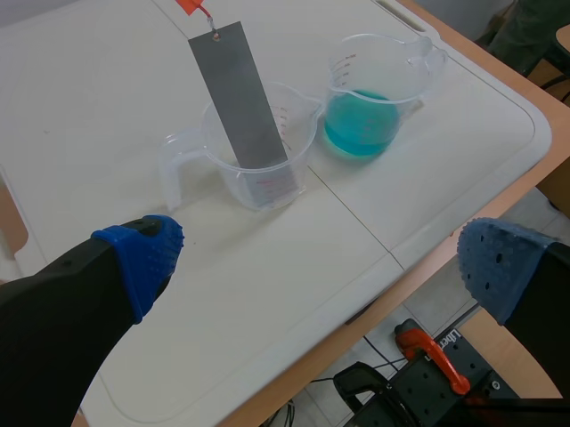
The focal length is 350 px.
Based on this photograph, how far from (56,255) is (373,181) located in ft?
1.02

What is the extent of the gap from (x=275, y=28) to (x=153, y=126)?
221mm

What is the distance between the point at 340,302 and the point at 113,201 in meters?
0.24

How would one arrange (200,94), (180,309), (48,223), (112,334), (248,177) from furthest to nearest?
(200,94), (48,223), (180,309), (248,177), (112,334)

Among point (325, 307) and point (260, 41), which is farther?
point (260, 41)

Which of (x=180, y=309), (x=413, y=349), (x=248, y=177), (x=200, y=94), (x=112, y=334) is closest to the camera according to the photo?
(x=112, y=334)

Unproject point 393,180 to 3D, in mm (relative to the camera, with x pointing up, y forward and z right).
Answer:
(42, 361, 108)

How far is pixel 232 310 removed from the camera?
29.8 cm

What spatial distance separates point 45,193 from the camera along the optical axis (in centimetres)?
34.5

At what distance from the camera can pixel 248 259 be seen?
32.0cm

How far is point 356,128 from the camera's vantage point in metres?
0.34

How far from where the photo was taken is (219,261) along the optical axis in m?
0.32

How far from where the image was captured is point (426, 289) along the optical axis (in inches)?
47.25

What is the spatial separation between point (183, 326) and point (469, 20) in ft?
6.01

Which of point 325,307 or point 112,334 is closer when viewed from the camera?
point 112,334

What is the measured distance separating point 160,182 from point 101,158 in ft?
0.24

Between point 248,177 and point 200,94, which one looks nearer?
point 248,177

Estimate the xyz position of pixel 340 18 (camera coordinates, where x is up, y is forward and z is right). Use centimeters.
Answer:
(28.3, 48.5, 7.3)

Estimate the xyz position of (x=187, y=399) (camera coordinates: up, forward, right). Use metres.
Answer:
(-0.138, 0.266, -0.077)

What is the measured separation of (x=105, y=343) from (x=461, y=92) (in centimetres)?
46.4

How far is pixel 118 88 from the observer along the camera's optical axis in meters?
0.41

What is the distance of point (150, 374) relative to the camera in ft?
0.89

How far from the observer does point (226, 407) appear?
26.4 cm
